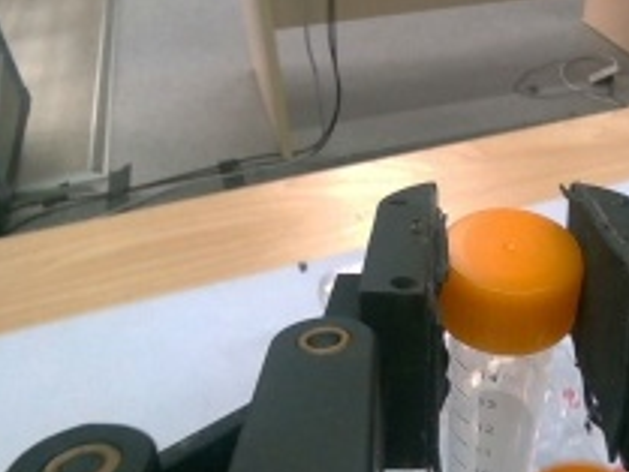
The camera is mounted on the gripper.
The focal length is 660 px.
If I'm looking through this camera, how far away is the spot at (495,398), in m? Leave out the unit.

0.098

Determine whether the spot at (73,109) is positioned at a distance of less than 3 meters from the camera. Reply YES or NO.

YES

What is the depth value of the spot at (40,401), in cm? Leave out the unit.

27.6

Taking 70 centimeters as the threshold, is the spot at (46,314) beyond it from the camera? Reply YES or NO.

NO

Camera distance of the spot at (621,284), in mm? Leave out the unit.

77

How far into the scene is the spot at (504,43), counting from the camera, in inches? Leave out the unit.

82.2

